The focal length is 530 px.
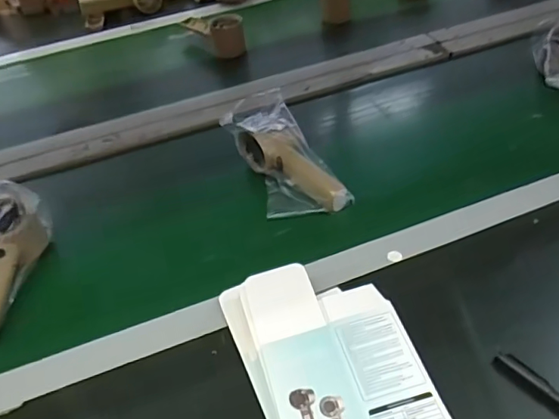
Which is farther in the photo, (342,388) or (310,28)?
(310,28)

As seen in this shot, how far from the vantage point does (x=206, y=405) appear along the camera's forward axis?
1.438 ft

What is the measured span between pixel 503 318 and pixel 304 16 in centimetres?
89.6

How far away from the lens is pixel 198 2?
3.651ft

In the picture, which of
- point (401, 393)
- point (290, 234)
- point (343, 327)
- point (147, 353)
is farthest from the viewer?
point (290, 234)

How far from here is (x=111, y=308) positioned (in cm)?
55.8

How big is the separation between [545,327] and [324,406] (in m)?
0.260

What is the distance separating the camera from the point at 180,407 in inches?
17.43

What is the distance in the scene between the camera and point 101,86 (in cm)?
113.8

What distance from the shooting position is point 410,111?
73.5cm

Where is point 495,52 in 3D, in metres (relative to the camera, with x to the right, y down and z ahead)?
(0.339, -0.246, 0.826)

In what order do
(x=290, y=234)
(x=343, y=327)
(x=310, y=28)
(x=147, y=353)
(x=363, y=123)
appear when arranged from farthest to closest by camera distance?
(x=310, y=28) > (x=363, y=123) > (x=290, y=234) > (x=147, y=353) > (x=343, y=327)

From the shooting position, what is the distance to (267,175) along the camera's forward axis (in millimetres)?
646

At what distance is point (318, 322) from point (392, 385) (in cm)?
7.8

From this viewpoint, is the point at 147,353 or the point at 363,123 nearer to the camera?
the point at 147,353

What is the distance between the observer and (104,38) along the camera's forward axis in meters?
1.060

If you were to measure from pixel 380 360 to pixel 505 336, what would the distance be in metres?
0.171

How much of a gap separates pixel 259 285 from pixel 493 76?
0.515 m

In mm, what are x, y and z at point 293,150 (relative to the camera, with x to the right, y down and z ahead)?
(16, -69, 618)

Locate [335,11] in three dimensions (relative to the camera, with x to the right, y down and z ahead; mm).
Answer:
(104, -367, 981)

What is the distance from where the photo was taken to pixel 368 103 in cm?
75.9

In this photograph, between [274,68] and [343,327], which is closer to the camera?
[343,327]

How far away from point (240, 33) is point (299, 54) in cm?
38.4
